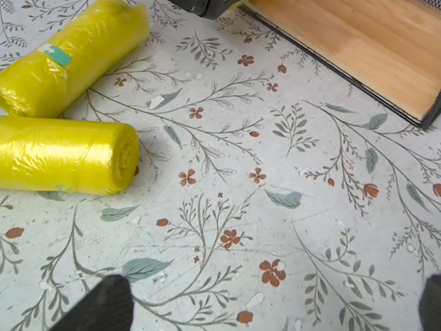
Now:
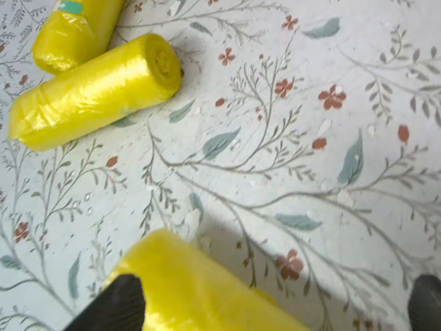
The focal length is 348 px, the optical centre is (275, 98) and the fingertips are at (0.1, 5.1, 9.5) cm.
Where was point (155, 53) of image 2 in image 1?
[123, 146]
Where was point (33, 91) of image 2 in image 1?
out of view
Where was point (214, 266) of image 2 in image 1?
out of view
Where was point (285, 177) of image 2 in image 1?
out of view
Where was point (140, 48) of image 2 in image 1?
[113, 137]
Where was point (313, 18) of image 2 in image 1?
[279, 183]
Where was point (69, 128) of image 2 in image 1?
out of view
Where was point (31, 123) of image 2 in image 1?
out of view
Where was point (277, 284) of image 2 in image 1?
out of view
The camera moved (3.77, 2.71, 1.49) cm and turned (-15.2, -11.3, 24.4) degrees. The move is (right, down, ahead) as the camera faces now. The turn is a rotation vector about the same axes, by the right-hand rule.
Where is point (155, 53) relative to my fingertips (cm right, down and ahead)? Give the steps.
Same point in image 1: (123, 146)
Lens distortion: small
Without the rotation = (123, 146) rotated by (15.2, 11.3, -24.4) degrees = (211, 96)
Shift in x = 211 − 155 = 56 px
Pixels from centre = 211 − 275 = -64 px
Depth = (focal length × move right − pixels from centre × move ahead) ÷ shift = (348 × 3.77 − (-64) × 1.49) ÷ 56 = (1311.96 − (-95.36)) ÷ 56 = 1407.32 ÷ 56 = 25.1 cm
Right of the camera ≈ -8.7 cm
Down from the camera ≈ -3.1 cm
From the fingertips = (right, down, depth) − fingertips = (-8.7, -3.1, 25.1) − (0.1, 5.1, 9.5) = (-8.8, -8.2, 15.6) cm
Between the fingers? no
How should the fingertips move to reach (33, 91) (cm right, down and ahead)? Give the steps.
Same point in image 1: out of view, so can't triangulate
Depth ≈ 27.4 cm
Right of the camera = (x − centre x) × depth ÷ focal length = (33 − 275) × 27.4 ÷ 348 = -19.1 cm
Down from the camera = (y − centre y) × depth ÷ focal length = (91 − 98) × 27.4 ÷ 348 = -0.6 cm
From the fingertips = (right, down, depth) − fingertips = (-19.1, -0.6, 27.4) − (0.1, 5.1, 9.5) = (-19.2, -5.7, 17.9) cm
Between the fingers? no
